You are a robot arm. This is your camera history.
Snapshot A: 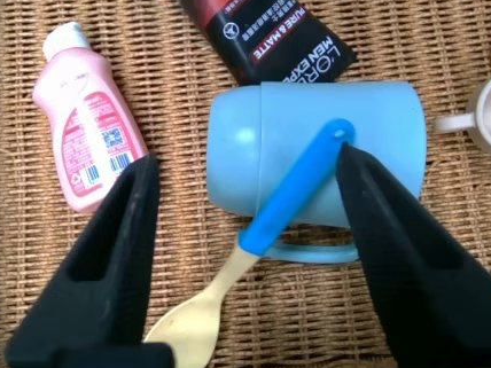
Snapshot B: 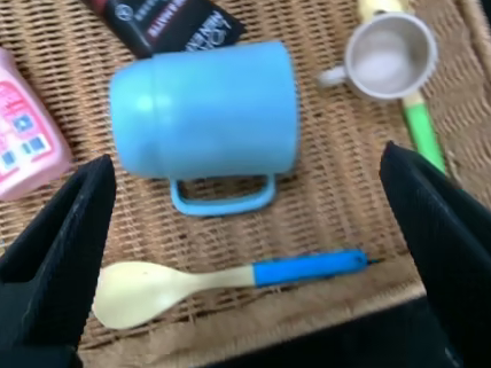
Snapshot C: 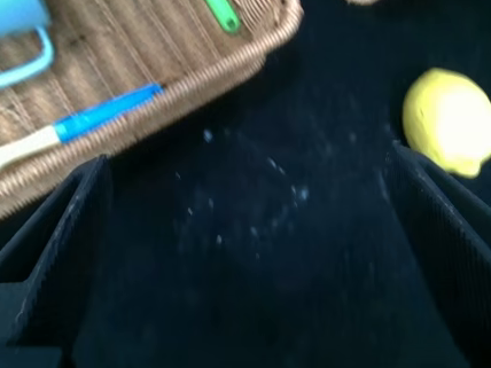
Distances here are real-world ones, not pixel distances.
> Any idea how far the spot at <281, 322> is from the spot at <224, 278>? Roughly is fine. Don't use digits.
six centimetres
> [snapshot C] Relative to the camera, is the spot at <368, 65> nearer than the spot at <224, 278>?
no
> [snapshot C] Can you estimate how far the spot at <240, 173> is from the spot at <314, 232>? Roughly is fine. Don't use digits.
eight centimetres
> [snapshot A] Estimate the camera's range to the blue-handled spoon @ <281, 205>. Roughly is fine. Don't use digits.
seventeen centimetres
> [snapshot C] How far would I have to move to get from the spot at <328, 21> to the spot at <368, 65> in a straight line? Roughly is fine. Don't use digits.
five centimetres
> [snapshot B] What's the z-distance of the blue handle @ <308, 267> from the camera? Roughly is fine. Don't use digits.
twenty-five centimetres
